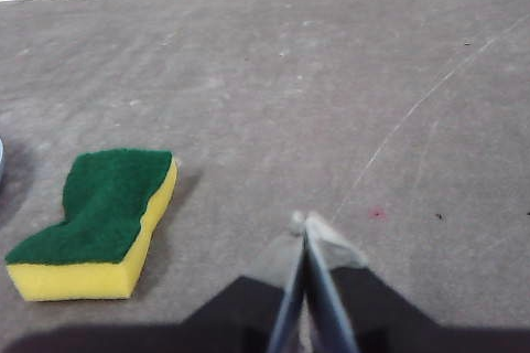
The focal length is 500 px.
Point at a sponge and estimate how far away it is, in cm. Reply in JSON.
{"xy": [88, 256], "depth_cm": 25.7}
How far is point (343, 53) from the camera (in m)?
0.513
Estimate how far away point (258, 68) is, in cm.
50.6
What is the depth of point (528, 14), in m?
0.537
